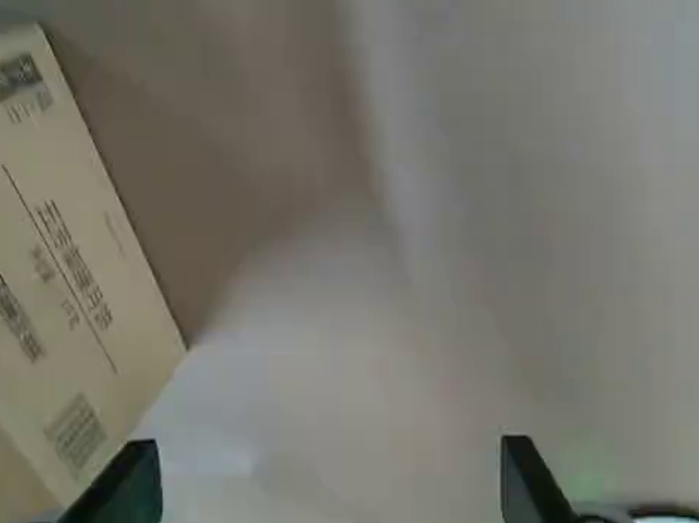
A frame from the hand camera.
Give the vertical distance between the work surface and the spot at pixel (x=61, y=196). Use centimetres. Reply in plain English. The spot at pixel (x=61, y=196) is 7.6 centimeters above the work surface.
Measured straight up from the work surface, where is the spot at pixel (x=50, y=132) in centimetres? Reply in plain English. Relative to the work surface, the height of the spot at pixel (x=50, y=132) is 5.8 centimeters.
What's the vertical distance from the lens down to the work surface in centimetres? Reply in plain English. The camera is 38.0 centimeters above the work surface.
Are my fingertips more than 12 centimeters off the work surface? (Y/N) Y
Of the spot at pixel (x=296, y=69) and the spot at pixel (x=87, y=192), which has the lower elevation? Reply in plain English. Of the spot at pixel (x=296, y=69) and the spot at pixel (x=87, y=192), the spot at pixel (x=296, y=69) is lower.
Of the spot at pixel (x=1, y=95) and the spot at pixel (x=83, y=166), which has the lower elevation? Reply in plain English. Of the spot at pixel (x=1, y=95) and the spot at pixel (x=83, y=166), the spot at pixel (x=83, y=166) is lower.
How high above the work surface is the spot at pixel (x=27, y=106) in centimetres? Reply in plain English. Measured up from the work surface, the spot at pixel (x=27, y=106) is at 6.7 centimeters.
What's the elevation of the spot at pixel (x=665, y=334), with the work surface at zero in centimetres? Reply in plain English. The spot at pixel (x=665, y=334) is 0.0 centimeters above the work surface.
